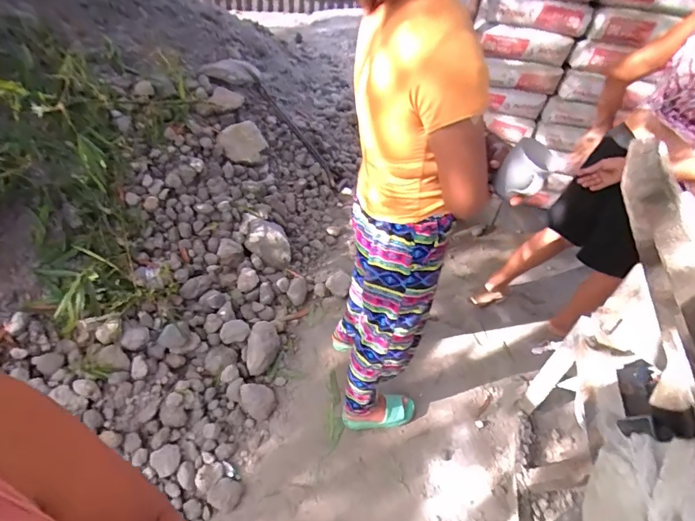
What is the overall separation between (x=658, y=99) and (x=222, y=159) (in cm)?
171.2

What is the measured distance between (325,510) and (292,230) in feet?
4.030

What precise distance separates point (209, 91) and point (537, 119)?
1602mm

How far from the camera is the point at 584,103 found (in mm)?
1722

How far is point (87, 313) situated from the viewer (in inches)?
54.87

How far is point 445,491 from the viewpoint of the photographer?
134.0 cm

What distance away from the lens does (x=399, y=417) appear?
1434 millimetres

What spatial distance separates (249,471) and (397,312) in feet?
2.499

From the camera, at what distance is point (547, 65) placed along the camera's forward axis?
165.5 centimetres

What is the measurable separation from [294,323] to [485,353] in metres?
0.798

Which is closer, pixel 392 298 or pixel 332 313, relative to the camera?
pixel 392 298

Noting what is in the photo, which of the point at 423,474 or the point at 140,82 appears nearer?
the point at 423,474

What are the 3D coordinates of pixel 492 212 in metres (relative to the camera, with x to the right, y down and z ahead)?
(0.756, -0.252, 2.198)

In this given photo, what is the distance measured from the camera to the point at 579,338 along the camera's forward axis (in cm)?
110.8

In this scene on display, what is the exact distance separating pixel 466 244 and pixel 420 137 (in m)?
1.573

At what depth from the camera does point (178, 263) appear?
1.645 meters

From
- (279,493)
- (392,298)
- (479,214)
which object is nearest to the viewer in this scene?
(392,298)

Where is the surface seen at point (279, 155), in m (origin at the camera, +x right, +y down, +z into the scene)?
(-0.367, -0.566, 2.283)

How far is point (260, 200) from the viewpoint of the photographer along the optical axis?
204.5cm

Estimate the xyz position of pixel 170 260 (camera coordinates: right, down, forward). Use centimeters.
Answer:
(-68.4, -0.1, 163.7)

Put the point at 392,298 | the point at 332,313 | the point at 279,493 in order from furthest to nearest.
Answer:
1. the point at 332,313
2. the point at 279,493
3. the point at 392,298

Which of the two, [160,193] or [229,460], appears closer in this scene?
[229,460]

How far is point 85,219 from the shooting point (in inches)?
60.30
